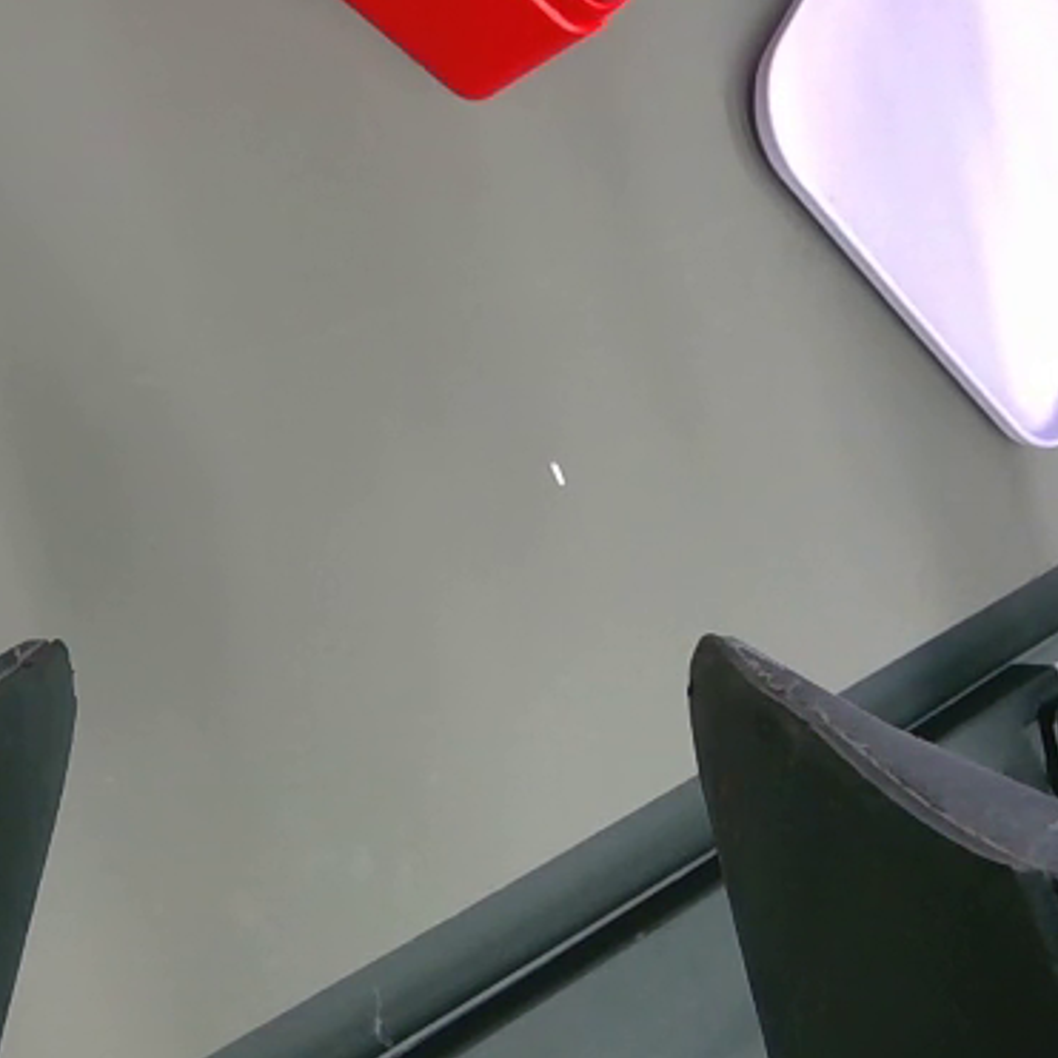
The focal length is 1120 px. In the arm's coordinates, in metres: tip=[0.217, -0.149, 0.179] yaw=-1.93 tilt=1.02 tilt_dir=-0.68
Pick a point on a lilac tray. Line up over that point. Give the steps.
Lilac tray: at (948, 86)
Spot straight below the gripper: (101, 636)
Offset right in the picture ~ 0.338 m
Offset up in the picture ~ 0.220 m
Picture right, in the arm's axes = (cos(yaw), sin(yaw)) = (cos(-1.93), sin(-1.93)) = (-0.352, -0.936)
Picture up, in the arm's axes = (-sin(yaw), cos(yaw)) = (0.936, -0.352)
Move = offset right * picture right + offset up * picture up = 0.338 * (-0.352, -0.936) + 0.220 * (0.936, -0.352) = (0.087, -0.394) m
New position = tip + move = (0.217, -0.149) + (0.087, -0.394) = (0.304, -0.543) m
Distance to move = sqrt(0.087**2 + (-0.394)**2) = 0.403 m
Lined up before moving (within 0.02 m)? 0.403 >= 0.02, so no
